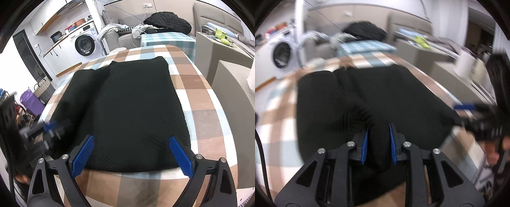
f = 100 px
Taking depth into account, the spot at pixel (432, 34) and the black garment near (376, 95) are 496 centimetres apart.
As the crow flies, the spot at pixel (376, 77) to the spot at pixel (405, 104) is 14 centimetres.
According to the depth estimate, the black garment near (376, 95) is 26 centimetres from the camera.
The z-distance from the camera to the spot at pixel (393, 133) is 9 centimetres.
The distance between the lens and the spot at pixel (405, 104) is 25 centimetres.
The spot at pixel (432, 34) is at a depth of 327 centimetres.
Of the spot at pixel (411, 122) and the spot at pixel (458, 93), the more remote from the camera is the spot at pixel (458, 93).
